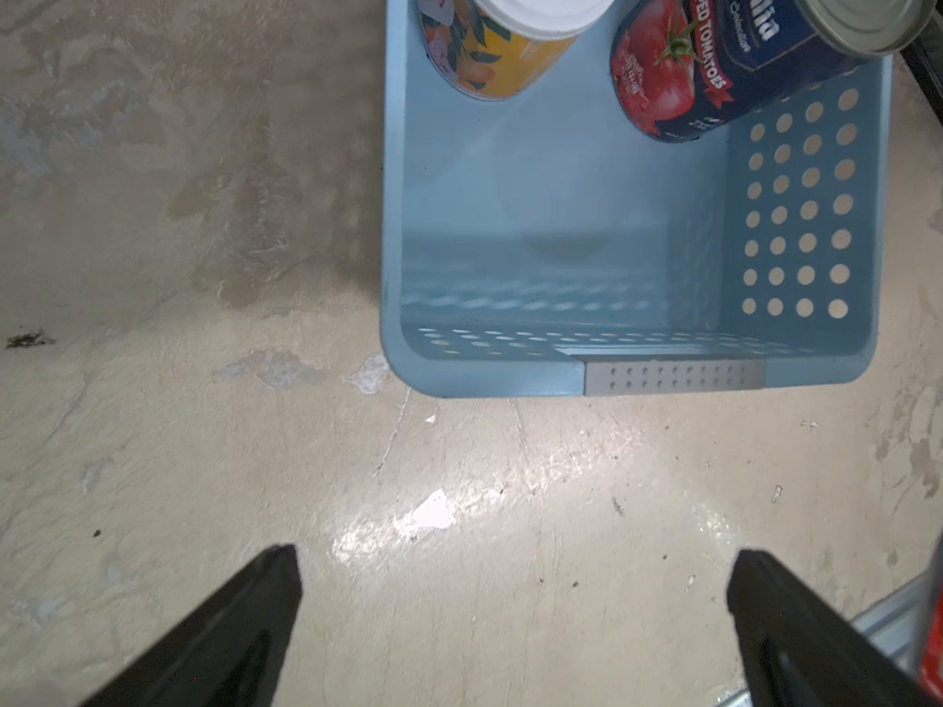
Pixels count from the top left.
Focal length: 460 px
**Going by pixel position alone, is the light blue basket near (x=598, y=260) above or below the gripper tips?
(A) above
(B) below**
(A)

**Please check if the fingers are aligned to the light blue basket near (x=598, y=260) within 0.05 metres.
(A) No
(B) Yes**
(B)

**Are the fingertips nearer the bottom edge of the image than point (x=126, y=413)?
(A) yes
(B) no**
(A)

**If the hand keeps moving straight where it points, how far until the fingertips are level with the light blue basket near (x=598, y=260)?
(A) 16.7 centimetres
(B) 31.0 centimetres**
(A)

